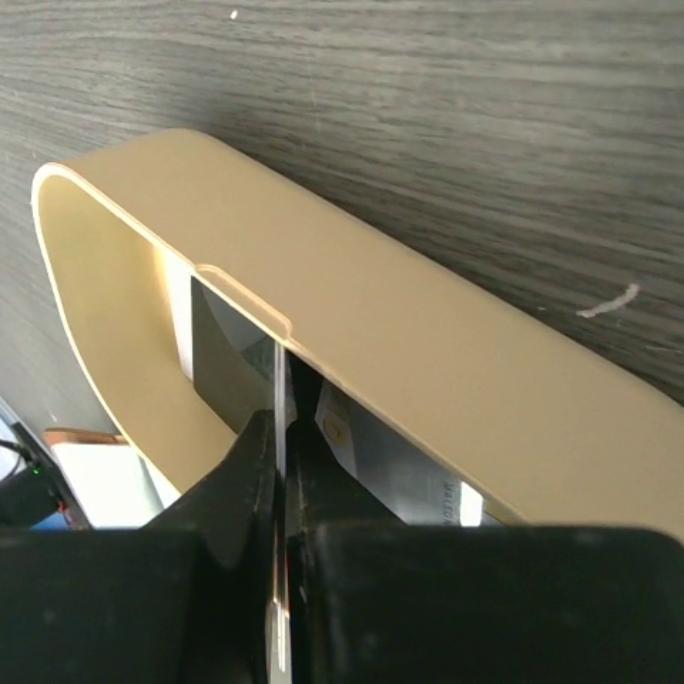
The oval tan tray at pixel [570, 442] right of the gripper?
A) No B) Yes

B

